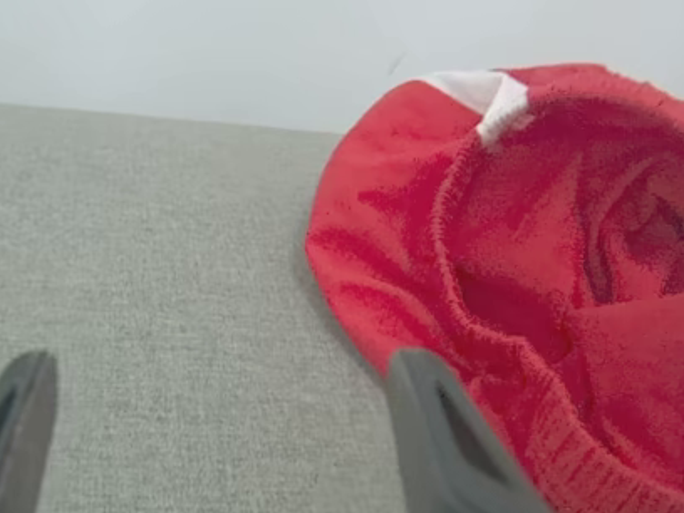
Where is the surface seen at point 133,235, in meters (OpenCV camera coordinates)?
(-0.077, -0.008, 0.296)

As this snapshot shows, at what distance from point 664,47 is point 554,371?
496mm

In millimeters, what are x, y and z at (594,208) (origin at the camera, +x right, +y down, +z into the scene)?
(82, -15, 291)

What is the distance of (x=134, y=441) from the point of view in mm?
210

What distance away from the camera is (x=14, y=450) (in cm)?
8.5

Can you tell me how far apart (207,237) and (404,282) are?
79 millimetres

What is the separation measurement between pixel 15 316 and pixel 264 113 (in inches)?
15.54

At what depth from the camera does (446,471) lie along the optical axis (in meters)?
0.090

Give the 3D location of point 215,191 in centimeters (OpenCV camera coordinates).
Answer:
(-5.4, -2.7, 34.5)

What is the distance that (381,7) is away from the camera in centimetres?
60.1

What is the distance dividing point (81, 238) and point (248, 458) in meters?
0.116

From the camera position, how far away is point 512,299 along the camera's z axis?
27.5 cm

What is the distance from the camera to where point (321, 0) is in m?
0.589

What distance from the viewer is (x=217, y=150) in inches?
15.44

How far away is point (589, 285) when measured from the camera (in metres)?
0.281

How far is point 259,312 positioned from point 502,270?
8.0cm

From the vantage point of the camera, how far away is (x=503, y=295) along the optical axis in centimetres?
27.7
